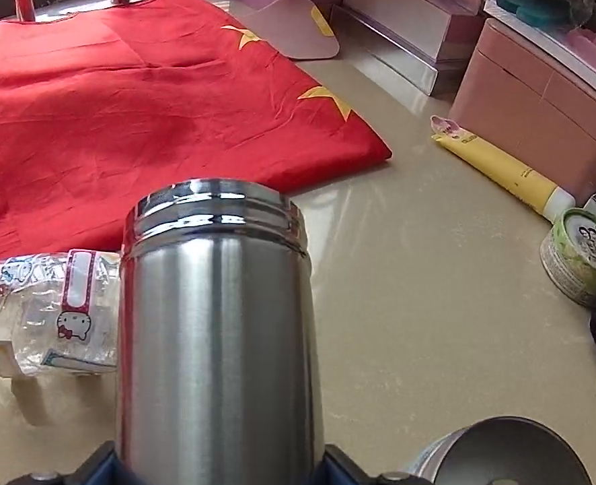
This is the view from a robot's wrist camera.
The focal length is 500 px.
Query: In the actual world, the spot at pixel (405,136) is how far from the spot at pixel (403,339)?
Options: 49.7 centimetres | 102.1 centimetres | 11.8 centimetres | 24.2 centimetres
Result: 24.2 centimetres
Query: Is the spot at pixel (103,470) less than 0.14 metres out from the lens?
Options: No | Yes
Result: Yes
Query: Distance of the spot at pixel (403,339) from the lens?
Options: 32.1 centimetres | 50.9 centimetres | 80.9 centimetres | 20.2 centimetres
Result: 32.1 centimetres
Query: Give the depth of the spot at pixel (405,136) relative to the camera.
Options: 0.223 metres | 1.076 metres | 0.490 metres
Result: 0.490 metres
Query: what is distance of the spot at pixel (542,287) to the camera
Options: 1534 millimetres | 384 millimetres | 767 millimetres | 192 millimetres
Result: 384 millimetres
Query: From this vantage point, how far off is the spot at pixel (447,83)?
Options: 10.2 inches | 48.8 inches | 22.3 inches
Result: 22.3 inches
